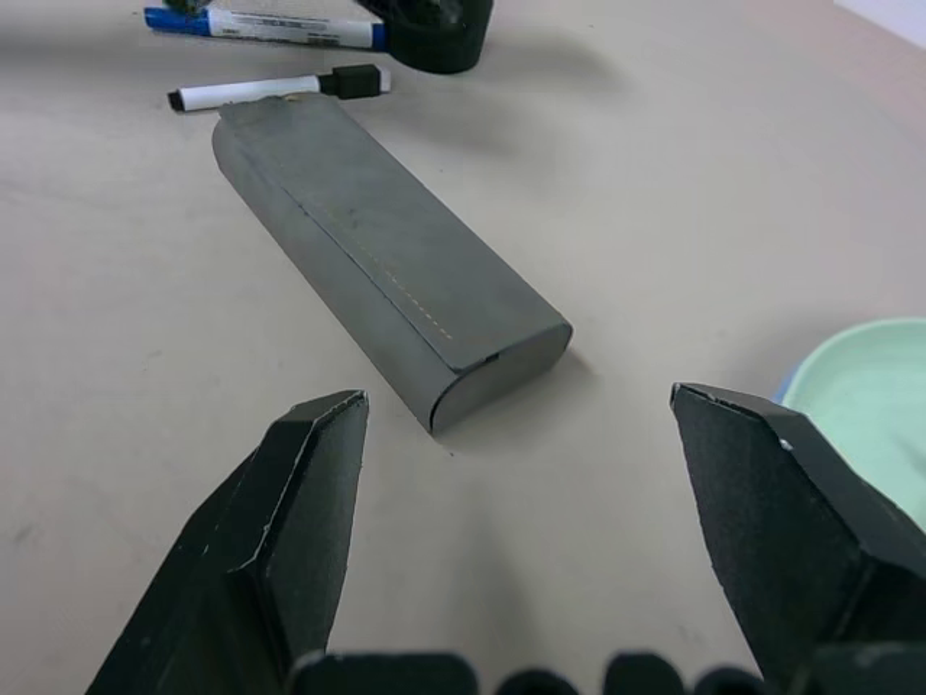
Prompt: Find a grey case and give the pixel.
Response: (384, 239)

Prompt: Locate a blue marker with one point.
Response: (268, 25)

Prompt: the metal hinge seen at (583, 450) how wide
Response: not visible

